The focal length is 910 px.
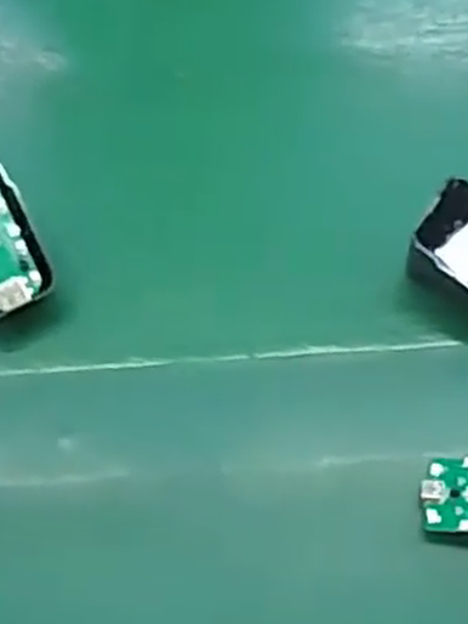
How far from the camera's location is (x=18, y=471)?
15.03 inches

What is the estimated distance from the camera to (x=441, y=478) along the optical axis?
36.3cm

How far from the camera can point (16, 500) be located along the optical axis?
375 mm

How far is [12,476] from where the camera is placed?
37.9 centimetres

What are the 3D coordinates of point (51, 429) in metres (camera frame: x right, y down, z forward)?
(-0.077, 0.050, 0.394)

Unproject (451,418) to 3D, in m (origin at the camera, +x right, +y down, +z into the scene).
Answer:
(0.094, 0.046, 0.386)

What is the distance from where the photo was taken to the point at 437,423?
0.387m

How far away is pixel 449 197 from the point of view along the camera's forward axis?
39.8 cm

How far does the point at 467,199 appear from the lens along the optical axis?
402 millimetres

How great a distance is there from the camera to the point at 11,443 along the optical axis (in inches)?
15.54

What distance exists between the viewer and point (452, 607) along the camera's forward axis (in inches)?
13.88

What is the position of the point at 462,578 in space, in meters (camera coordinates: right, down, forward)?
(0.090, 0.105, 0.355)
